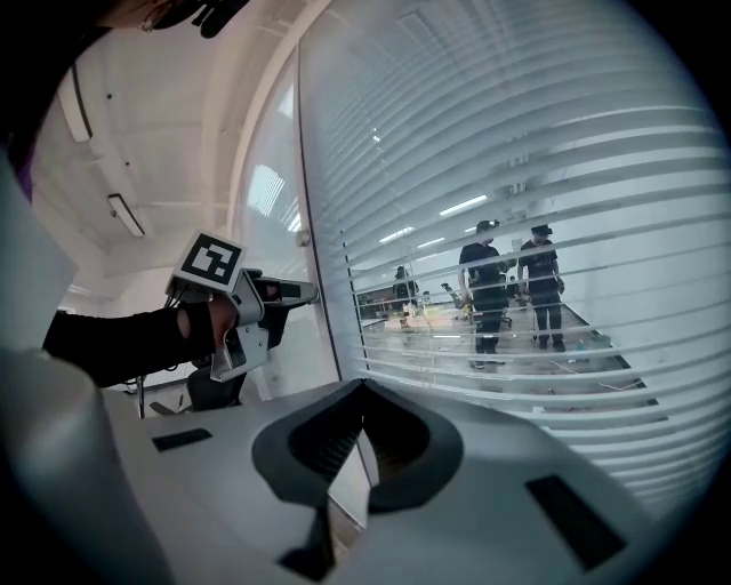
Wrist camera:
viewer distance to pixel 472,291: 14.2 cm
depth at pixel 296,230: 35.0 cm
pixel 511,222 distance from viewpoint: 10.7 cm
Euclidean pixel 316,291–pixel 417,271: 18.3 cm
pixel 374,240 depth value: 21.8 cm
estimated depth of pixel 316,291: 29.6 cm
pixel 417,271/pixel 359,277 farther from lens: pixel 359,277
